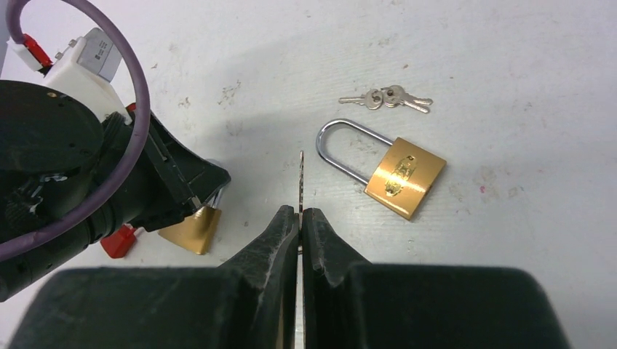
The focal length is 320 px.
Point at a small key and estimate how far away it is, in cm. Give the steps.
Pixel: (371, 99)
Opposite edges: (339, 99), (383, 99)
Apparent size = 383 - 339 = 44 px
True size ~ 4.3 cm
Distance = focal length * true size / apparent size = 320 * 4.3 / 44 = 31.3 cm
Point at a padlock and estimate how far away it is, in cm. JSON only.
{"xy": [399, 183], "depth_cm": 25.9}
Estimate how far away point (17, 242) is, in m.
0.146
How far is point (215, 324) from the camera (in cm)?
3.3
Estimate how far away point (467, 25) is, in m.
0.280
